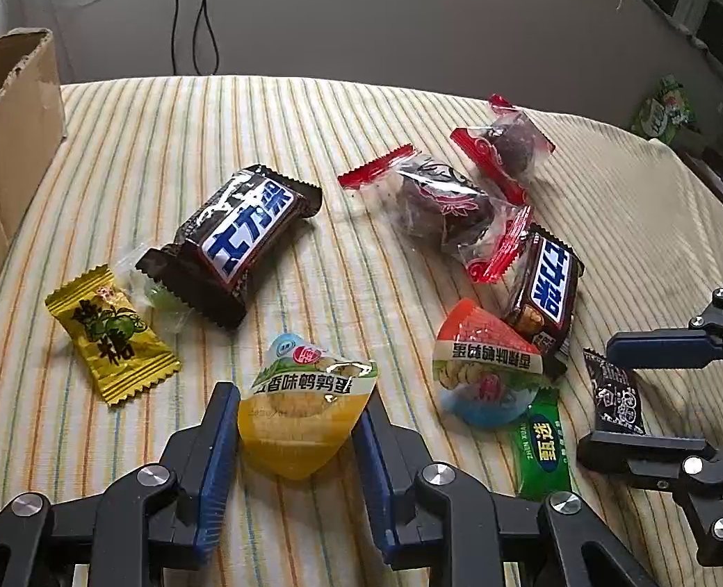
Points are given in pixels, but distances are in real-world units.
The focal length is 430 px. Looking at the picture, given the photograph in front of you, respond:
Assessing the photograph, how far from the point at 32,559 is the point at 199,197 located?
0.530ft

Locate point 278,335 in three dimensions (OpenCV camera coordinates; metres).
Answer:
(-0.029, 0.015, 0.146)

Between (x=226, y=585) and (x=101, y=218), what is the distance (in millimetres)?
151

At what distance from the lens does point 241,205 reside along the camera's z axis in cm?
15.3

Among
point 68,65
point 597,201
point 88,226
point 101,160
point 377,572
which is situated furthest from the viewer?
point 68,65

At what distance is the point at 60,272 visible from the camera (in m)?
0.135

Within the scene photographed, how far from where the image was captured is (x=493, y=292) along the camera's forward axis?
0.187m

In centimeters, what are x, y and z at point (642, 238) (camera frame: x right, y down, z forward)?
(20.5, -3.7, 25.8)

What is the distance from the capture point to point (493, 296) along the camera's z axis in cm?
18.5

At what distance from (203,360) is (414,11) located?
1.973 ft

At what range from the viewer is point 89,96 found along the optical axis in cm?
21.4

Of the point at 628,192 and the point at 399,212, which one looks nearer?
the point at 399,212

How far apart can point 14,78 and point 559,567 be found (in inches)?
8.61

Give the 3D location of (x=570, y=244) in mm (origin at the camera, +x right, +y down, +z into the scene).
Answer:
(124, -27, 229)

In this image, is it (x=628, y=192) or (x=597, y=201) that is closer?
(x=597, y=201)

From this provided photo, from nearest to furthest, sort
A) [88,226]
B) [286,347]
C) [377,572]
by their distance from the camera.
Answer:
1. [377,572]
2. [286,347]
3. [88,226]

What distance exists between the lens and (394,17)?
0.528 m

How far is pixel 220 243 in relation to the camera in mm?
139

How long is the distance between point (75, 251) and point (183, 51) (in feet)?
1.624

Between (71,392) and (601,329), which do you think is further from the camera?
(601,329)

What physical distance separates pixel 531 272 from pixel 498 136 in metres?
0.096

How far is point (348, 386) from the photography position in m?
0.115

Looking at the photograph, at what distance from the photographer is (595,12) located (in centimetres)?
56.6
